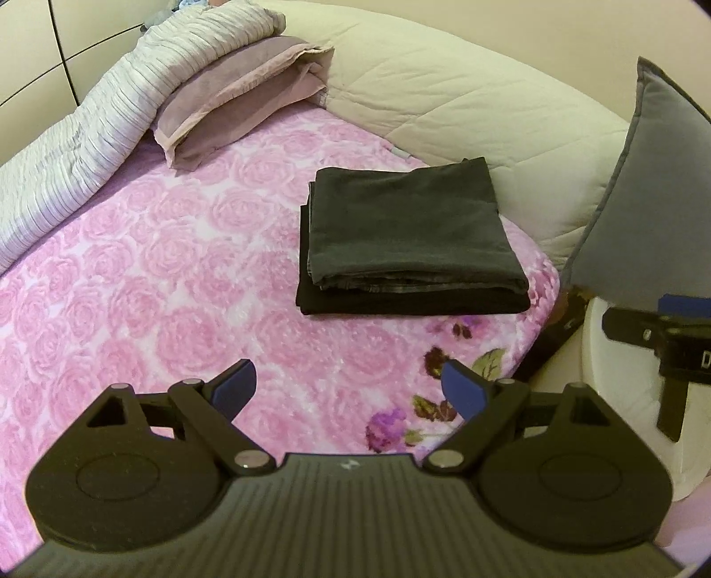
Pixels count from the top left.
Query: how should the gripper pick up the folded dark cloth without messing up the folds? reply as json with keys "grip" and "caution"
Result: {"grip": "pinch all the layers together at the folded front edge, or slide one finger underneath the stack", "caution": "lift slowly and keep it level so the layers don't slip or unfold"}
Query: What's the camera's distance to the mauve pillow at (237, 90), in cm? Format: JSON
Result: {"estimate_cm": 61.4}
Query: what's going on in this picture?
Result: a gripper is reaching over a bed with a pink floral cover, where dark folded cloth lies near some pillows and rolled-up bedding.
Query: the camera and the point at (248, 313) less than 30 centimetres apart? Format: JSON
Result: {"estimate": false}
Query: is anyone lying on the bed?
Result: no, nobody's there
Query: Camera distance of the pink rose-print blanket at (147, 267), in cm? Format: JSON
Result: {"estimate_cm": 45.9}
